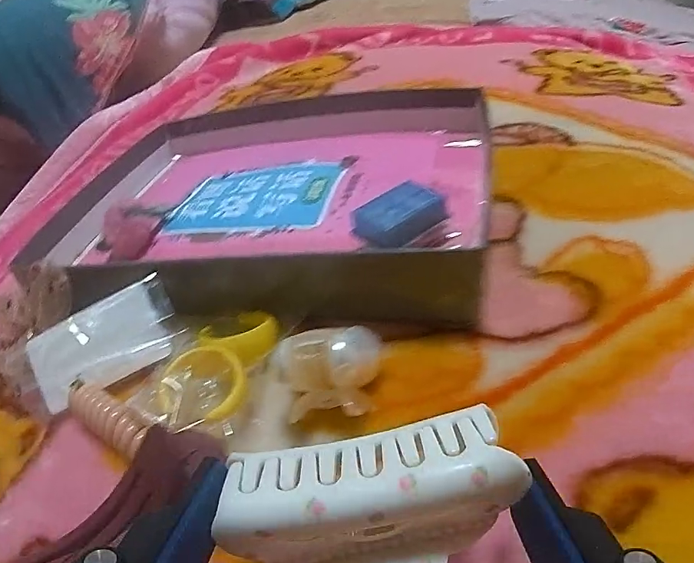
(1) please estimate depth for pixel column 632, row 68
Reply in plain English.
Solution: 480mm.
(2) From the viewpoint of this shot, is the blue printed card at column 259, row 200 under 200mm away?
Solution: Nope
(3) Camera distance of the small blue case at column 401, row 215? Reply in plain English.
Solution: Depth: 230mm.
